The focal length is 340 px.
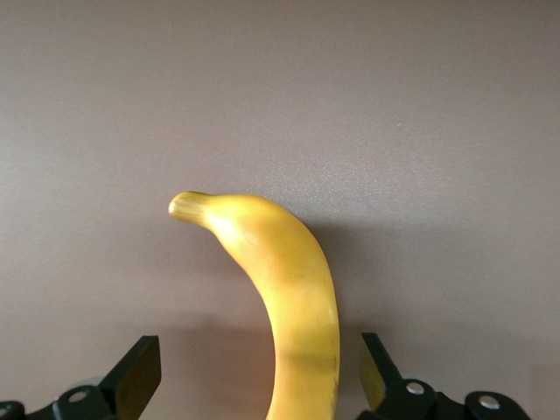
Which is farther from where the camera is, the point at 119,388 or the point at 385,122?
the point at 385,122

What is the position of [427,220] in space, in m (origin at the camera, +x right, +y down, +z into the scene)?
(0.078, 0.004, 0.183)

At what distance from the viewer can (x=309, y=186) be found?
19.0cm

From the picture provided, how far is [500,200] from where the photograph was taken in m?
0.179

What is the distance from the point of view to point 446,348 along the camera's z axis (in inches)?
7.09

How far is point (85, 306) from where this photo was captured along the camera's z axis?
0.668ft

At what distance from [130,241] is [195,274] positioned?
4.4 centimetres

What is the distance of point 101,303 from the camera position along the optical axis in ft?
0.665

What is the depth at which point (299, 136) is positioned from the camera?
19.1 cm

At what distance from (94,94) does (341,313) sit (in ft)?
0.642

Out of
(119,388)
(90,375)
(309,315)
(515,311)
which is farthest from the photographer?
(90,375)

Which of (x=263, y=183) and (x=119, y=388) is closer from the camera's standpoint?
(x=119, y=388)

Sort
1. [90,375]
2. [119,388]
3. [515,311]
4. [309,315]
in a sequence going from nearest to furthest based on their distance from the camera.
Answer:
[119,388] → [309,315] → [515,311] → [90,375]

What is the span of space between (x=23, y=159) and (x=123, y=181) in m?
0.069

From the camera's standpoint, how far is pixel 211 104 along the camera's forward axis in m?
0.197

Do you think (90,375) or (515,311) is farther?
(90,375)

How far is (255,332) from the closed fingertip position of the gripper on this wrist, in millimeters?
29

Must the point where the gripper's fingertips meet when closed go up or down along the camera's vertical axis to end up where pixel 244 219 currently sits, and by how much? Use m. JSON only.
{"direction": "up", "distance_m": 0.060}

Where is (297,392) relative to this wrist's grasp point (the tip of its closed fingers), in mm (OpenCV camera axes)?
(17, 19, -11)

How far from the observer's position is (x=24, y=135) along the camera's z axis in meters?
0.210

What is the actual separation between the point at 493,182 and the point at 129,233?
8.12 inches

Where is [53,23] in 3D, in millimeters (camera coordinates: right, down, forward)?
(-142, -118, 209)

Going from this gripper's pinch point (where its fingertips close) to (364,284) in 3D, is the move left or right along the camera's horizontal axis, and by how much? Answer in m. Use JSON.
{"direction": "right", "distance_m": 0.055}

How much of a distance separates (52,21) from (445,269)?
10.86 inches

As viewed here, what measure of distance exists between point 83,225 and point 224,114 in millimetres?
109

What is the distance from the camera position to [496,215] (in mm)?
179

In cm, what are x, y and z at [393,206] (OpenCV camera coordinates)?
(6.0, -0.4, 18.5)
